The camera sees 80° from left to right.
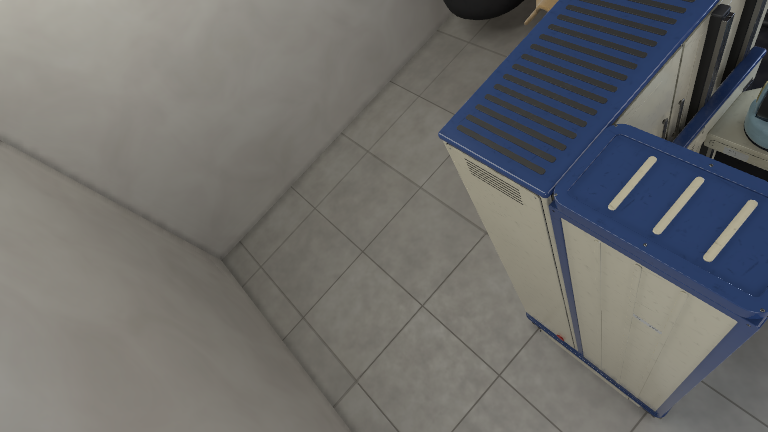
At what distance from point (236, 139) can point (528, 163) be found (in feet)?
7.134

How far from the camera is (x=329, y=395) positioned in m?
2.304

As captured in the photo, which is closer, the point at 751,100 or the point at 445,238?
the point at 751,100

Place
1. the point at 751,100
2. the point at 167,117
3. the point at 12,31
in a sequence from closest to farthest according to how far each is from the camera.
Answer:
1. the point at 751,100
2. the point at 12,31
3. the point at 167,117

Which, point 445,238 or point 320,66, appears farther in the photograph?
point 320,66

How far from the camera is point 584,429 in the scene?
182.0 centimetres

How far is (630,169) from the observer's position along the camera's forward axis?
2.370 feet

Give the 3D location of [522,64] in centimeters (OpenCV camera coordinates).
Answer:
(27.3, -29.8, 89.9)

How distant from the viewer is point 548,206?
2.566 feet

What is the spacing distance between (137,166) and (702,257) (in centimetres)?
243.9

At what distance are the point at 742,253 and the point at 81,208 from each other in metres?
2.234

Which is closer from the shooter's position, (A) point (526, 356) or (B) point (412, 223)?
(A) point (526, 356)

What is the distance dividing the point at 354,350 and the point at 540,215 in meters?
1.723

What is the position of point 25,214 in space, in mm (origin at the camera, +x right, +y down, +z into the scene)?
(-1214, -5, 1546)

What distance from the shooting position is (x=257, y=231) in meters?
3.016

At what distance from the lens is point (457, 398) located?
2.059m

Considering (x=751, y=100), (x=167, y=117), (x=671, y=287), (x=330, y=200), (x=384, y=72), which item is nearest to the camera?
(x=671, y=287)

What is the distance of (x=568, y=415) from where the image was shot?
1.863 metres

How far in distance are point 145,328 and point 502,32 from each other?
2.642 m

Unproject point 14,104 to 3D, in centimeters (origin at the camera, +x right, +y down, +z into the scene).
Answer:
(-152.5, -46.0, 188.4)

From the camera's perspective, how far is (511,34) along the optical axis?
2924mm

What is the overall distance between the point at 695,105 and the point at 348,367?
1884 millimetres

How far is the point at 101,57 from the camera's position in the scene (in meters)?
1.997
